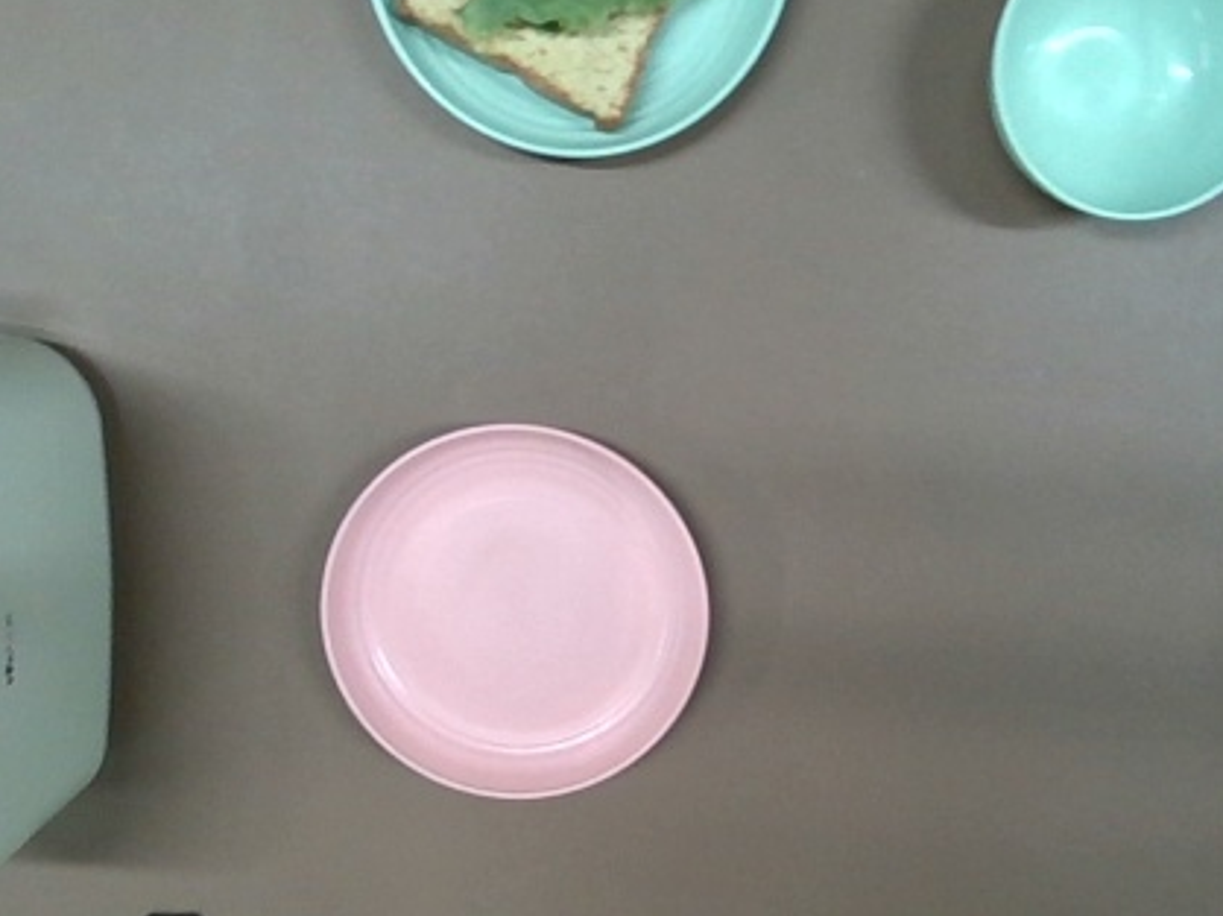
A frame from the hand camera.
[request] Grasp planning: width of the pink plate at [519, 595]?
(a) 12.2 centimeters (b) 19.8 centimeters
[reply] (b)
[request] If I drew a straight line from the pink plate at [519, 595] to the blue plate at [718, 30], how long would it be?
(a) 29.4 centimeters (b) 20.7 centimeters
[reply] (a)
